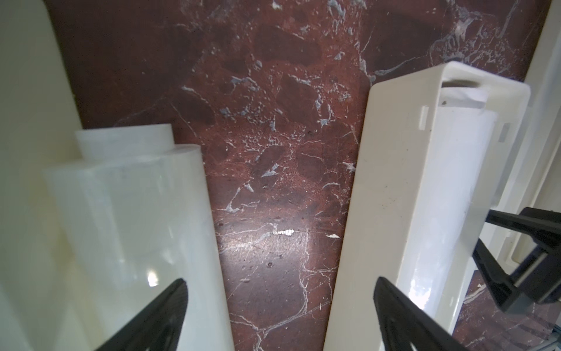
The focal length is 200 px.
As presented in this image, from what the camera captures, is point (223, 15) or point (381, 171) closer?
point (223, 15)

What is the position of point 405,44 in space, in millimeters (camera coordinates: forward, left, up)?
(175, -112, 110)

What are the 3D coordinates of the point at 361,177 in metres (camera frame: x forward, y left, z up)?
(0.179, -0.075, -0.002)

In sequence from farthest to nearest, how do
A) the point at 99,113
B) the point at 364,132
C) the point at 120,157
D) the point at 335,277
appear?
the point at 335,277 > the point at 364,132 > the point at 99,113 > the point at 120,157

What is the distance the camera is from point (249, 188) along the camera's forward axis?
0.162 metres

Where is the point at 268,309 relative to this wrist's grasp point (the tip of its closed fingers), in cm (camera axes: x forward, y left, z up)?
(10.1, 1.1, -7.5)

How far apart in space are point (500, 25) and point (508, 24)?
12 mm

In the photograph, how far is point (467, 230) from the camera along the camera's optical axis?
0.577 feet

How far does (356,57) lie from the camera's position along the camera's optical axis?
16.4 cm

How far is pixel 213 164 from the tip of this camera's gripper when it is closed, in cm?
9.4

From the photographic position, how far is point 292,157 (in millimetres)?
168

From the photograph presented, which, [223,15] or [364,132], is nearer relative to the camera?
[223,15]

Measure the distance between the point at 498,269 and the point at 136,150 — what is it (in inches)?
10.00

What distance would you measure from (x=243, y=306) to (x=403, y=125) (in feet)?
0.653

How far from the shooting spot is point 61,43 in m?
0.111

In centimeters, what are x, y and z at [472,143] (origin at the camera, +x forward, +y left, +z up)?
(15.2, -14.9, 2.3)

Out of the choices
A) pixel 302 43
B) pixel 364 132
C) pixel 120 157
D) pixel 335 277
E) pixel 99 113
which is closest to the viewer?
pixel 120 157

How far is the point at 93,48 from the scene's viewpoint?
0.378 ft

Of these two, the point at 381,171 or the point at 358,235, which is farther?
the point at 358,235

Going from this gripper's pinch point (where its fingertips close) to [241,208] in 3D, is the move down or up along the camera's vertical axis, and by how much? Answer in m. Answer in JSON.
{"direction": "up", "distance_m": 0.024}

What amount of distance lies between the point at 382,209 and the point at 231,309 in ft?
0.521

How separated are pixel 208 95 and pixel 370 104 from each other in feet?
0.436

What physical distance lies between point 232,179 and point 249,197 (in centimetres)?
2.1

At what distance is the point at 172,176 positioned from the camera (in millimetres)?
97

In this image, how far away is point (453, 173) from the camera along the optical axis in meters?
0.157

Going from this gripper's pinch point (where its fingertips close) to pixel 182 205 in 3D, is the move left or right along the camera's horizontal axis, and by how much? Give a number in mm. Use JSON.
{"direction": "left", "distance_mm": 51}

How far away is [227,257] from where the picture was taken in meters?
0.170
